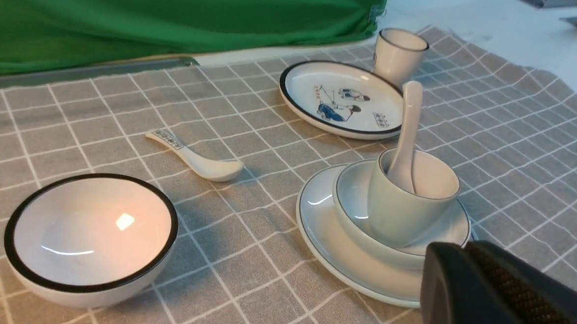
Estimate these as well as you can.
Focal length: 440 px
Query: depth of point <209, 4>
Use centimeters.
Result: It's about 63.3 cm away.
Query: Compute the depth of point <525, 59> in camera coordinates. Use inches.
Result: Close to 37.3 in.
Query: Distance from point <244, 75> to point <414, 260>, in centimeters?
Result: They're about 38.3 cm apart.
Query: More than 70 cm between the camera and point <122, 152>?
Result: No
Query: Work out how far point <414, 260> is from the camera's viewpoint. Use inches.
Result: 14.4 in, roughly.
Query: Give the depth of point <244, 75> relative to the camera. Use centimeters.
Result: It's 64.1 cm away.
